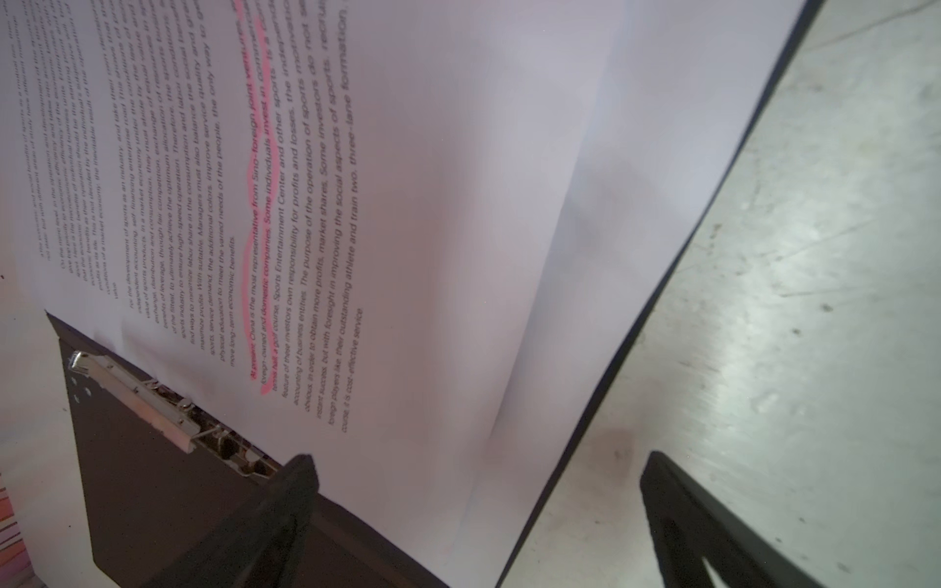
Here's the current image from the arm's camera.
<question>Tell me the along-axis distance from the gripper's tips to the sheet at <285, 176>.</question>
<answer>61 millimetres</answer>
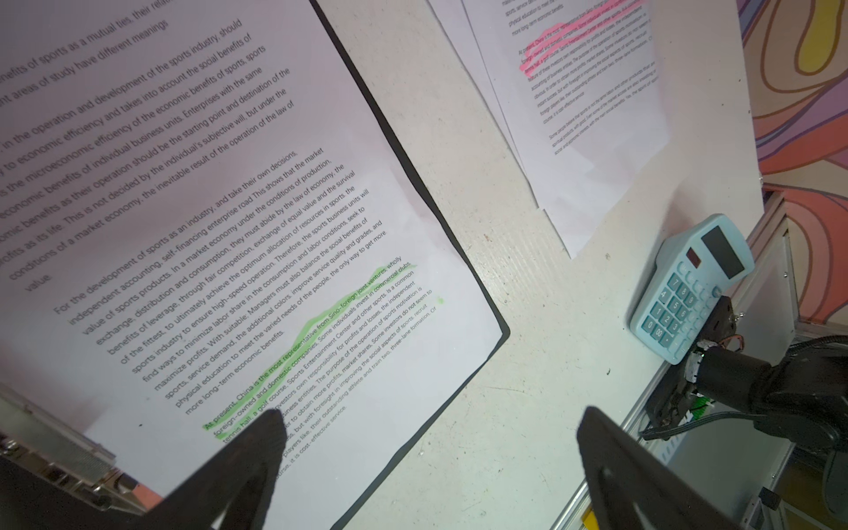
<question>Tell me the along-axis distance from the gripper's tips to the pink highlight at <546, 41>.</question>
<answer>217 millimetres</answer>
